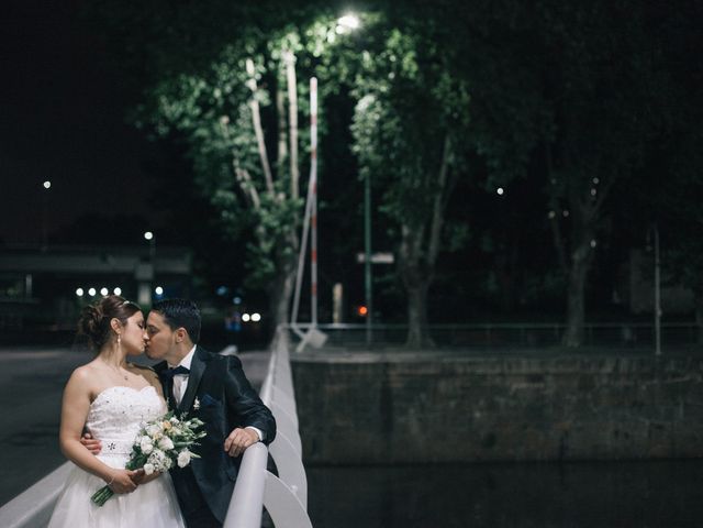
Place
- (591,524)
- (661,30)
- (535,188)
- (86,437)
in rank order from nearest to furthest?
(86,437) < (591,524) < (661,30) < (535,188)

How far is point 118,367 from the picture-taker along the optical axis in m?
4.58

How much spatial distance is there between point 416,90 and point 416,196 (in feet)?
10.4

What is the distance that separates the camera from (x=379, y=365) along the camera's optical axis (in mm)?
25203

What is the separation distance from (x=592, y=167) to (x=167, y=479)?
2728cm

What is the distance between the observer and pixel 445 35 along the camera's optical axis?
28688 mm

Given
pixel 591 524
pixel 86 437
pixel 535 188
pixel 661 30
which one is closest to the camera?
pixel 86 437

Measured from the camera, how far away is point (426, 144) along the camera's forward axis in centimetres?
3078

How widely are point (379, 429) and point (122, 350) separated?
2106 cm

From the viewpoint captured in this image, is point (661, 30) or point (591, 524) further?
point (661, 30)

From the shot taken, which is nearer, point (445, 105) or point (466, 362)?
point (466, 362)

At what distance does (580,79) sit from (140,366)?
80.1 feet

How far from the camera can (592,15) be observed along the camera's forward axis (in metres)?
26.3

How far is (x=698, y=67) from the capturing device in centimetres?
2752

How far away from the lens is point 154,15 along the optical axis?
97.1 feet

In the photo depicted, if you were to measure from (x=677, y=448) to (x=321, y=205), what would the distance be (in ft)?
47.7

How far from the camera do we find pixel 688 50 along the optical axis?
27469 millimetres

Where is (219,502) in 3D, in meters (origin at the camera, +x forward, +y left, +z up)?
(4.62, 0.56, -1.01)

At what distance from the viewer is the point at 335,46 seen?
30.3m

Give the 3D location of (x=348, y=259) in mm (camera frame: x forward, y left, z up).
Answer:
(46312, 117, 211)

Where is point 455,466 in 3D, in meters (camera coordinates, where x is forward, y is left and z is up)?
(25.05, -2.40, -4.68)

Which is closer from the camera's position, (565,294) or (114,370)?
(114,370)

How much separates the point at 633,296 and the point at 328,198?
13.7 metres
